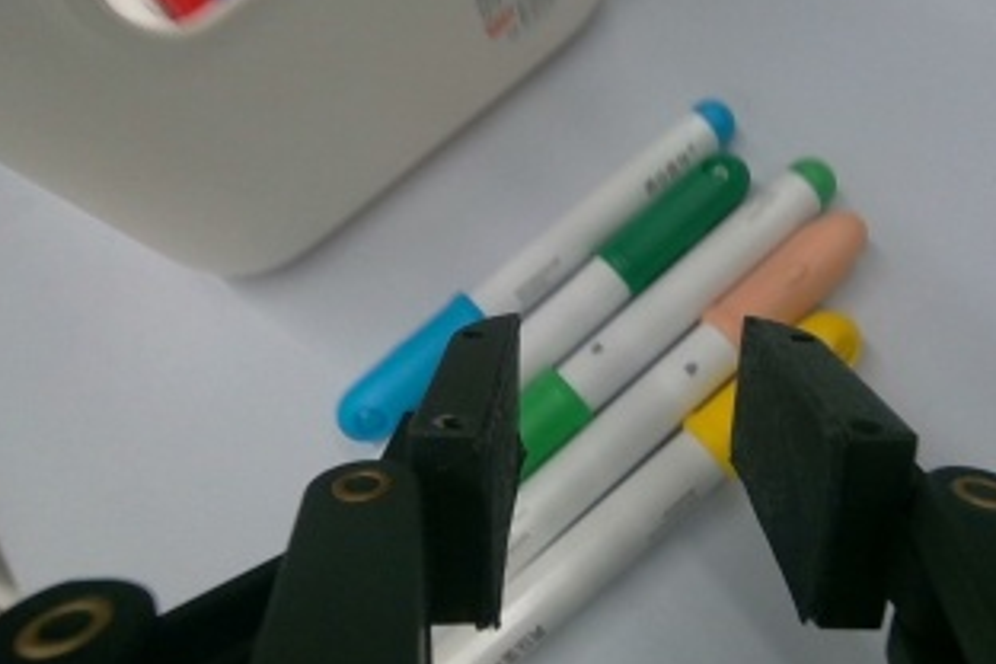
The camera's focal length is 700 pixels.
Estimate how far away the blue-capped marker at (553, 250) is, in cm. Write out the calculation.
Actual size ~ 13.5 cm
Opposite edges: (344, 431), (721, 106)
Size in the image = sqrt((721 - 344)**2 + (431 - 106)**2) = 498 px
Depth = focal length * actual size / size in the image = 700 * 13.5 / 498 = 19.0 cm
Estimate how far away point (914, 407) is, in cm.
16.9
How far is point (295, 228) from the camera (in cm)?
19.7
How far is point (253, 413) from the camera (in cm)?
20.0
